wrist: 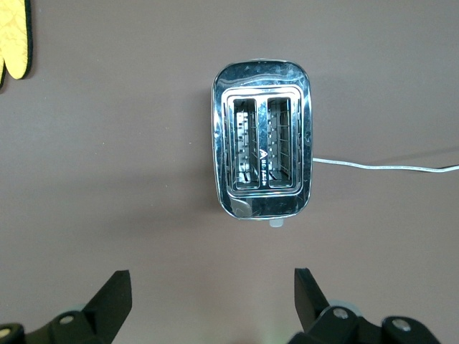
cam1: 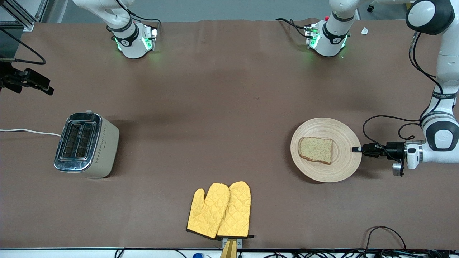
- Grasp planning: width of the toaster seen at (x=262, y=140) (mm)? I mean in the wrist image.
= 154
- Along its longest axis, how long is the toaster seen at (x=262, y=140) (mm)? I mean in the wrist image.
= 246
